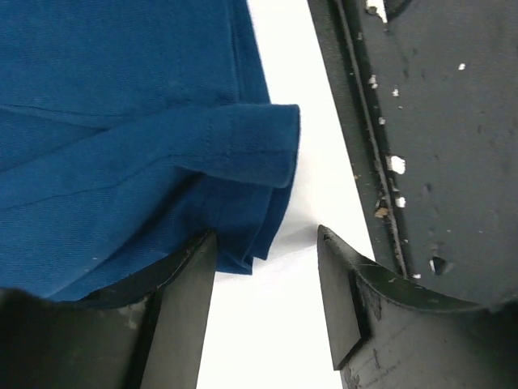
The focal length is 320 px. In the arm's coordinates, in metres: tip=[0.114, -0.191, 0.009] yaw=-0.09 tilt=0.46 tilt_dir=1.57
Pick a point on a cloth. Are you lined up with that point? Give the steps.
Cloth: at (144, 138)
Going straight down, the gripper lands at: (265, 235)
Offset right in the image ≈ -0.046 m
Offset up in the image ≈ 0.049 m
Image right, in the arm's axes = (cos(yaw), sin(yaw)) = (cos(-0.09), sin(-0.09)) = (0.996, -0.090)
Image up, in the arm's axes = (-sin(yaw), cos(yaw)) = (0.090, 0.996)
Move = offset right × image right + offset up × image up = -0.046 × (0.996, -0.090) + 0.049 × (0.090, 0.996) = (-0.041, 0.053) m
Goal = tip + move = (0.114, -0.191) + (-0.041, 0.053) = (0.073, -0.138) m
Length of the move = √((-0.041)² + 0.053²) = 0.067 m
Lined up (within 0.02 m)? 0.067 ≥ 0.02, so no
